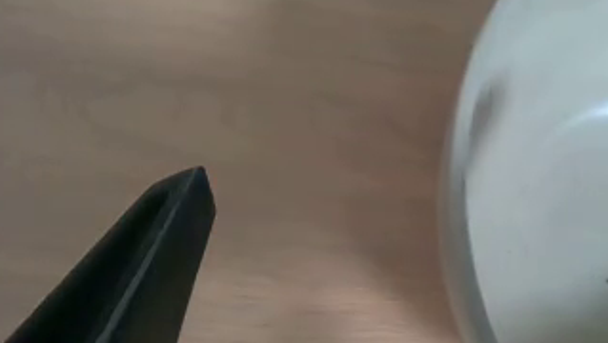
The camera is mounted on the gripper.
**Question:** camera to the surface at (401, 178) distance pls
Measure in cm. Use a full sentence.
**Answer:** Looking through the camera, the surface at (401, 178) is about 18.6 cm away.

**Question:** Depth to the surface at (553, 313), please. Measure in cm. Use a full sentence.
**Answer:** Along the camera's viewing axis, the surface at (553, 313) is 16.9 cm out.

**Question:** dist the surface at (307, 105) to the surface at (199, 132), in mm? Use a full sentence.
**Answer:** The surface at (307, 105) and the surface at (199, 132) are 32 mm apart.

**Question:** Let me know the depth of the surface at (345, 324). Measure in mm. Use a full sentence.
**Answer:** The surface at (345, 324) lies at roughly 175 mm from the camera.

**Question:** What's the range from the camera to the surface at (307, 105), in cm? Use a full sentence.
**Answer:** The surface at (307, 105) is at a depth of 18.9 cm.

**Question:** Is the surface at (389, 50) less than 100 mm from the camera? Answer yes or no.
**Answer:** no

